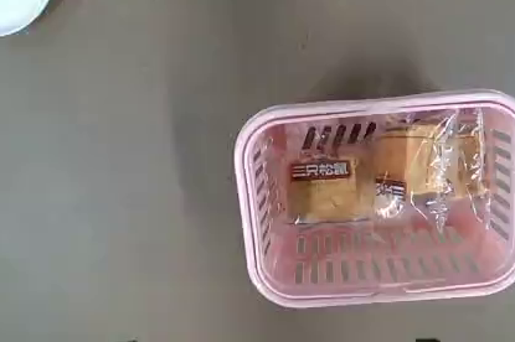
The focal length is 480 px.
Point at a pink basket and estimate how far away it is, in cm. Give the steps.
Pixel: (326, 263)
Opposite edges: (381, 99), (395, 301)
Size in the image = √((395 − 381)² + (301 − 99)²) = 202 px
True size ≈ 20.1 cm
Distance from the camera = focal length × true size / size in the image = 480 × 20.1 / 202 = 47.8 cm
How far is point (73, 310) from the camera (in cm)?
66.3
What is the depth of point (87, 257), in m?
0.642
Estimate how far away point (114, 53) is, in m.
0.572
